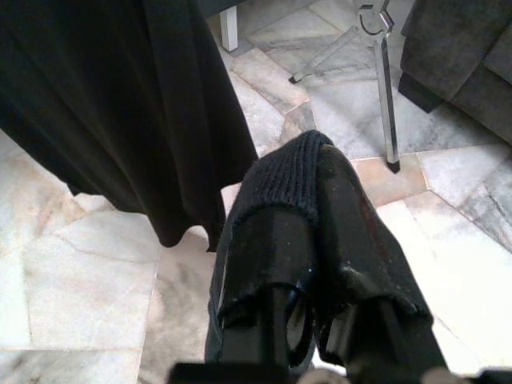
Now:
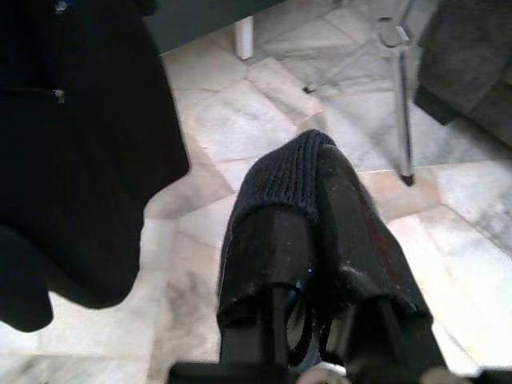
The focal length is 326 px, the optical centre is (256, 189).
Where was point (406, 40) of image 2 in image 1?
[388, 26]
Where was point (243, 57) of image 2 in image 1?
[229, 48]
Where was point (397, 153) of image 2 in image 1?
[382, 140]
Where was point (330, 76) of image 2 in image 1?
[315, 66]
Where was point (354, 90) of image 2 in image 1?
[339, 80]
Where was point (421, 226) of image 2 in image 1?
[407, 212]
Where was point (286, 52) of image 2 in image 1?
[271, 43]
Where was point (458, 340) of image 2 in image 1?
[443, 320]
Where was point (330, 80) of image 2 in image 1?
[315, 70]
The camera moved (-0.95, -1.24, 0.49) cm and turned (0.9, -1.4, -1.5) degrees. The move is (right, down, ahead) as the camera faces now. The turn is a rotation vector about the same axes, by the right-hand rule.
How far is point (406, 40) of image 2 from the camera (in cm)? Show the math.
In image 1: (388, 26)
Lens distortion: small
Without the rotation = (388, 26) rotated by (-0.9, 1.4, 1.5) degrees = (401, 34)
Disparity in y = 34 − 40 = -6 px, too small to triangulate
Depth by eye ≈ 63.6 cm
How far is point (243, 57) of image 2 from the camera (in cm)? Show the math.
In image 1: (229, 48)
Lens distortion: small
Without the rotation = (229, 48) rotated by (-0.9, 1.4, 1.5) degrees = (241, 54)
Disparity in y = 54 − 57 = -3 px, too small to triangulate
Depth by eye ≈ 107.3 cm
